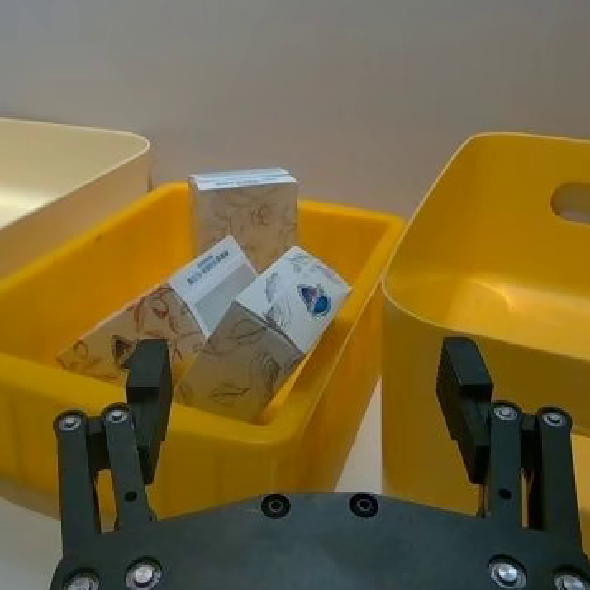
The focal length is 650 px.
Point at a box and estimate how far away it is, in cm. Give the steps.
Position in the image: (276, 319)
Endpoints: (226, 313), (294, 366)
Span in pixels = sqrt((294 - 226)**2 + (366 - 313)**2) = 86 px
Real span ~ 3.3 cm
Depth = focal length * real span / span in pixels = 650 * 3.3 / 86 = 24.9 cm
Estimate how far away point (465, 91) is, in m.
0.46
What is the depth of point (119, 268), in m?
0.42
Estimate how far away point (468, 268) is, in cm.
48.2
